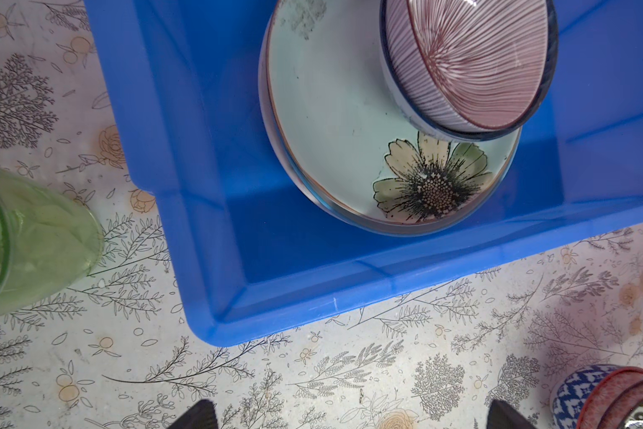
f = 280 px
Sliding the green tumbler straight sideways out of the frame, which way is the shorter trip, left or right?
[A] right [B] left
B
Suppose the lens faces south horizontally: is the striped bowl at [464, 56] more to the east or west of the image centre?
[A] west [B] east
A
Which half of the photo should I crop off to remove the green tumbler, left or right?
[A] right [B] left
B
